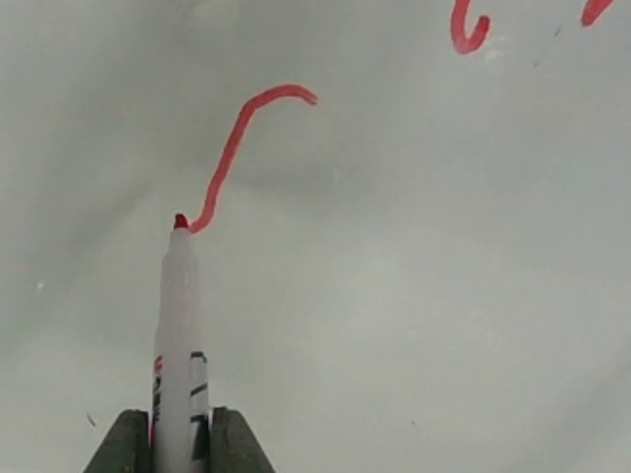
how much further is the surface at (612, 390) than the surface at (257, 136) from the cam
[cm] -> about 4.3 centimeters
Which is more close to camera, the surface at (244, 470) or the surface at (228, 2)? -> the surface at (244, 470)
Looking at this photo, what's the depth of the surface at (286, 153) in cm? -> about 19.6 centimeters
